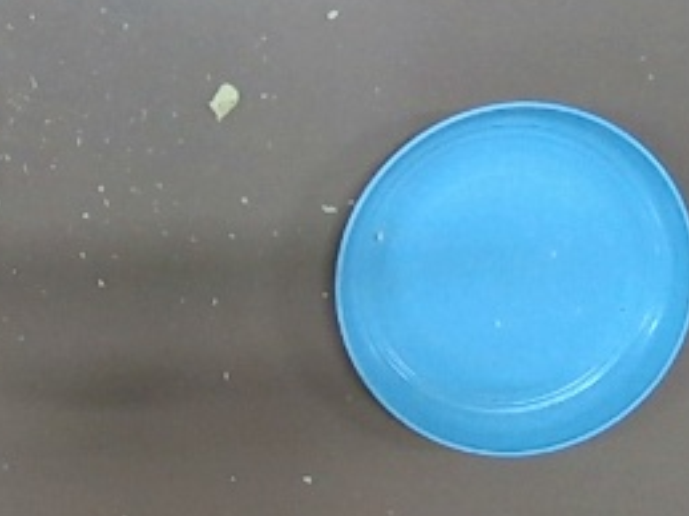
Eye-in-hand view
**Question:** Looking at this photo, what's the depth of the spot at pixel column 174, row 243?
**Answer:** Around 0.571 meters.

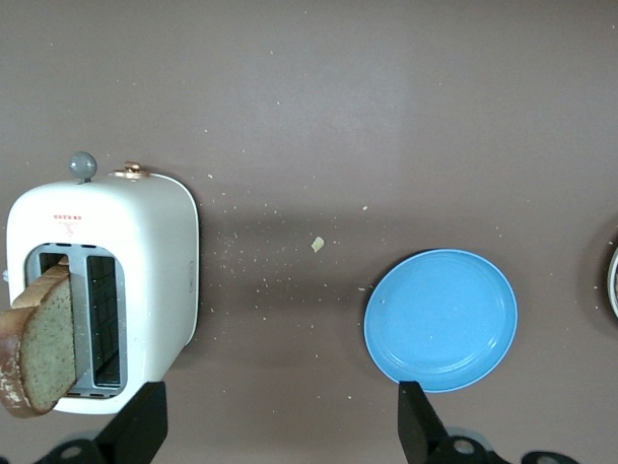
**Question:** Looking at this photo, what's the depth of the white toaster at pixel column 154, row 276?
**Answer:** Around 0.359 meters.

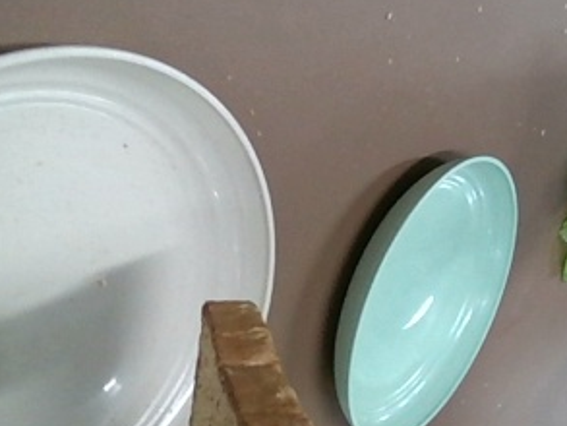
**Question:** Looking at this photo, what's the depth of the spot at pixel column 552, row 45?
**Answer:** Around 0.569 meters.

